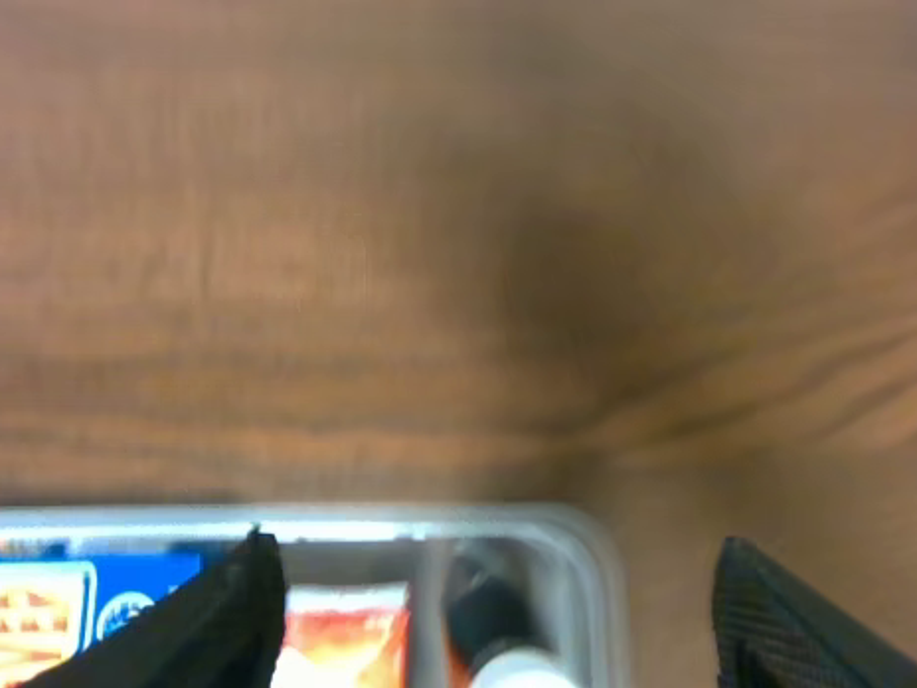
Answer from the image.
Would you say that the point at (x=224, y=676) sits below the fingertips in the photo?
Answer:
yes
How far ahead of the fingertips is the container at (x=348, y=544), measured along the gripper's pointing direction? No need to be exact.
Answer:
roughly 132 millimetres
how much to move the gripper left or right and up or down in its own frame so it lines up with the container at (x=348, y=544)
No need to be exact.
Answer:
61 millimetres to the left, 107 millimetres down
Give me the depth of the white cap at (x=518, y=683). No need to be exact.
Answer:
roughly 149 millimetres
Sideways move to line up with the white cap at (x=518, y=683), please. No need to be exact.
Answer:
5 millimetres to the right
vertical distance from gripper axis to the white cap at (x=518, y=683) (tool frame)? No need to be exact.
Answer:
61 millimetres down
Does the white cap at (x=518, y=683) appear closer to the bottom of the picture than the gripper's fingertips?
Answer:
yes
